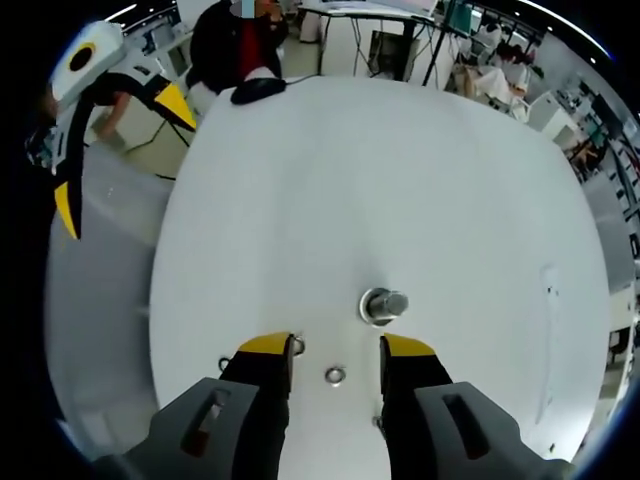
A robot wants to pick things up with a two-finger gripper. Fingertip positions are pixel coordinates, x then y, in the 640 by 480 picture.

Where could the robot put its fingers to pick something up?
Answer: [[371, 275], [392, 340]]

